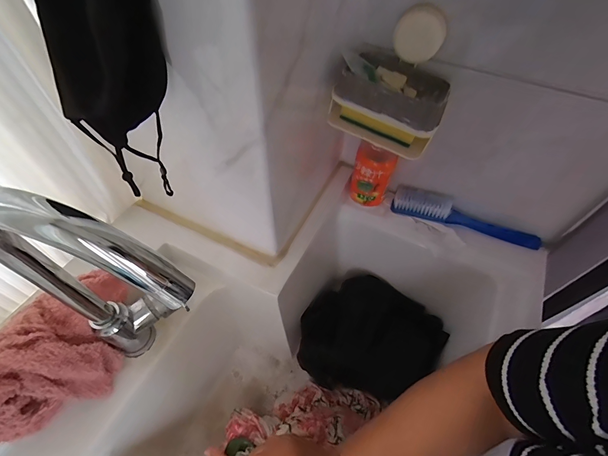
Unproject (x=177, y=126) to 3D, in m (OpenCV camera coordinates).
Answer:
(-0.135, -0.108, 0.337)

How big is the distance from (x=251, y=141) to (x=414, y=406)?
32.2cm

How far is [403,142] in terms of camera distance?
0.403m

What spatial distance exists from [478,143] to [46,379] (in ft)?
1.980

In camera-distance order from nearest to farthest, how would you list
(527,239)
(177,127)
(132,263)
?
1. (132,263)
2. (177,127)
3. (527,239)

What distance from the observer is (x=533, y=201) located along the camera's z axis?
46.9 cm

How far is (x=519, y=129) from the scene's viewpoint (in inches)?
15.92

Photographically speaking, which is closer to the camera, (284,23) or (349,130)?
(284,23)

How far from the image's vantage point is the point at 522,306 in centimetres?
48.7

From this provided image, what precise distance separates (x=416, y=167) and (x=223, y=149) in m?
0.328

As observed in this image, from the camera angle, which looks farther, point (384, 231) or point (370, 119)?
point (384, 231)

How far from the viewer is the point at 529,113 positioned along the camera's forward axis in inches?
15.15

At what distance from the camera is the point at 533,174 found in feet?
1.453

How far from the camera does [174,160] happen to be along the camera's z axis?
0.390 meters

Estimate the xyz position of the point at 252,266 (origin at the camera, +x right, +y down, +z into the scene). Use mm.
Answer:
(-74, 56, 456)

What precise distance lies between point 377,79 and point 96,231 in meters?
0.354

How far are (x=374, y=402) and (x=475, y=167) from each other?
41.2 cm

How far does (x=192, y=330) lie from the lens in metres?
0.471

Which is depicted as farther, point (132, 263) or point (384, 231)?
point (384, 231)

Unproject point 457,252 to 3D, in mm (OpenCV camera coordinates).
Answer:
(246, 39, 504)

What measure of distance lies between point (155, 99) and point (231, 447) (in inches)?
16.46

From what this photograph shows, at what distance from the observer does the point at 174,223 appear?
0.501 m

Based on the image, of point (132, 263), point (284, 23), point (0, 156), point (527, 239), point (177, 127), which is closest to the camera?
point (132, 263)
